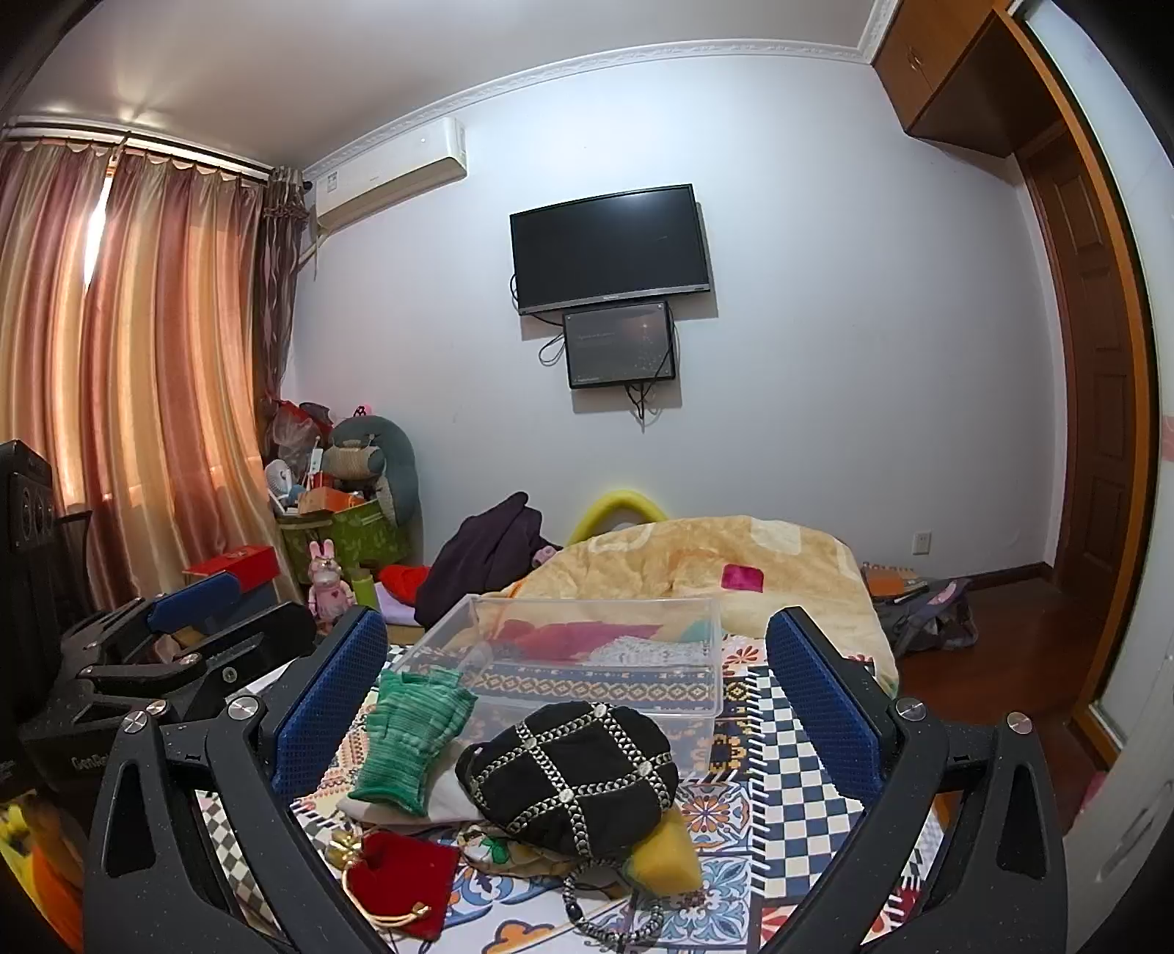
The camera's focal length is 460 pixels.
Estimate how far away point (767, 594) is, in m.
0.764
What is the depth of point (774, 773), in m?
0.254
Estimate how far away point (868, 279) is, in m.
1.337
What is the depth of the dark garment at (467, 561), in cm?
118.7
